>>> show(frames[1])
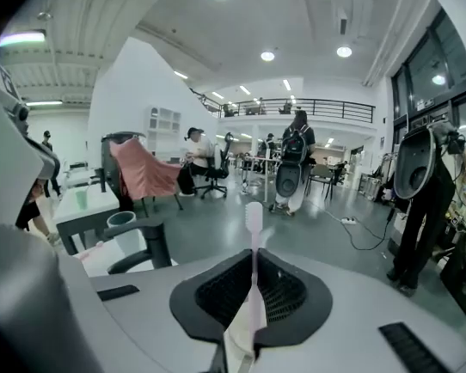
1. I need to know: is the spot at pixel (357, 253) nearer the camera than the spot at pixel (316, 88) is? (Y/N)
Y.
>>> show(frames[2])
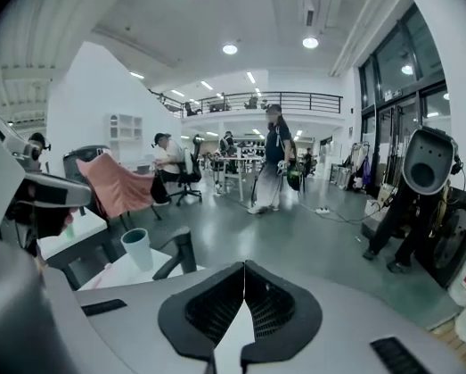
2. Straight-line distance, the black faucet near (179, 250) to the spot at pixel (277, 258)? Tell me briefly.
approx 3.3 feet
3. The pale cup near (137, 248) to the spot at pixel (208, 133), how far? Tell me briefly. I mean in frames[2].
About 22.8 feet.
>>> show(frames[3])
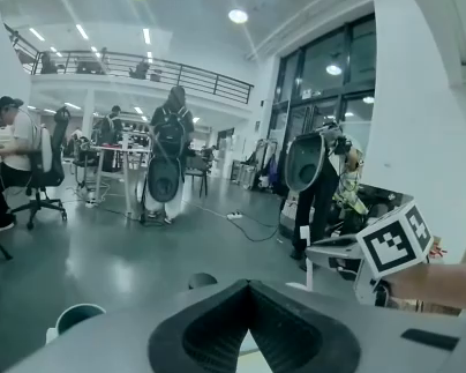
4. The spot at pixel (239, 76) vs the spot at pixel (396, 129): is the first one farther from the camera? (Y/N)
Y.
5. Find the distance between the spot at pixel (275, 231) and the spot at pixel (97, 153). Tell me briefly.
Looks like 9.8 feet.
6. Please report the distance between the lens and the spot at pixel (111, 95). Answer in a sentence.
The depth is 14.8 feet.
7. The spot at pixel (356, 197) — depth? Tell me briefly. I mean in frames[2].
8.4 feet or so.
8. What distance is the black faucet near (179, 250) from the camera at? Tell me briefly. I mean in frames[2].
About 0.9 feet.
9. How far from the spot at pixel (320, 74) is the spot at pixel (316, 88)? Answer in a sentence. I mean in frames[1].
My estimate is 2.2 feet.
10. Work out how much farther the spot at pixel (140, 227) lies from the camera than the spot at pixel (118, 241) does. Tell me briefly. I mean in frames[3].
1.0 feet farther.
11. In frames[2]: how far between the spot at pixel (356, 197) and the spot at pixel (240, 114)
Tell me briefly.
17.0 feet or so.
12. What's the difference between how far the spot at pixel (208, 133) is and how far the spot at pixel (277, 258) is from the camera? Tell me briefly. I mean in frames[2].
Roughly 18.2 feet.
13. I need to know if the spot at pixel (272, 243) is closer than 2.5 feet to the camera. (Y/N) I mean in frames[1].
N.
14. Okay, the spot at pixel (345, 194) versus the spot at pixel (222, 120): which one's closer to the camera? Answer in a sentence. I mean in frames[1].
That would be the spot at pixel (345, 194).
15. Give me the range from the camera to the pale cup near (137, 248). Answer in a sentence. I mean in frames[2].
It's 1.0 feet away.
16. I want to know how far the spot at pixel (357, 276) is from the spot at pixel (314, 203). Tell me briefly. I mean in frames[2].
Around 5.7 feet, point to point.
